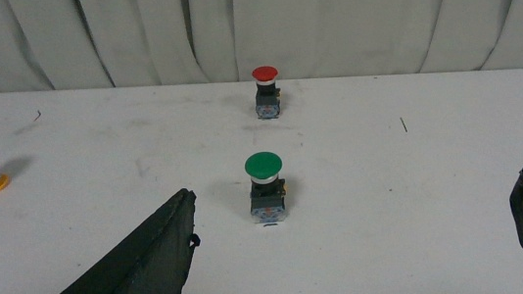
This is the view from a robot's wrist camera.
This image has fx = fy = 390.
the green button at pixel (262, 166) real width (cm) ... 3.7
the green button at pixel (262, 166) vs the red-capped button at pixel (262, 73) closest ... green button
